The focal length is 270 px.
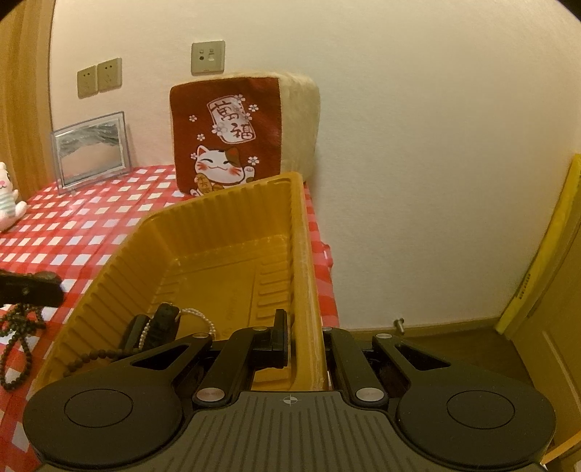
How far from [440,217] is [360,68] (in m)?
0.52

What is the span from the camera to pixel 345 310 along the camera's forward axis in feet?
3.24

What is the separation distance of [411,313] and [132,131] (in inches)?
46.08

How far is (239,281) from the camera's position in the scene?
10.26 inches

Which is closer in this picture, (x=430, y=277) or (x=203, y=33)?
(x=203, y=33)

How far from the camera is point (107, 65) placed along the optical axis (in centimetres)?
47.3

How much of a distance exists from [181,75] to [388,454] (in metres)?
0.73

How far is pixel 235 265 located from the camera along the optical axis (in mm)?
285

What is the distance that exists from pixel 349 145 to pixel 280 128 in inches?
13.88

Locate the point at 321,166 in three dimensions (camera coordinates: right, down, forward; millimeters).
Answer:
(82, -221, 684)

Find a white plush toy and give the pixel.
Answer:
(7, 200)

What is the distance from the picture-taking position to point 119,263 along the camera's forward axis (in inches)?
9.27

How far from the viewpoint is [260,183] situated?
0.29m

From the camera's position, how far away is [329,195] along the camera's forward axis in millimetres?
731

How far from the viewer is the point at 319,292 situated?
28.9cm

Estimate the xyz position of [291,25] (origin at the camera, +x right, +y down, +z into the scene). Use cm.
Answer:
(0.4, -52.6, 47.2)

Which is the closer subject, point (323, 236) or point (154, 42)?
point (154, 42)

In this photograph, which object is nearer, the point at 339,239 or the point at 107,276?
the point at 107,276

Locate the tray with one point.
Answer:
(305, 266)
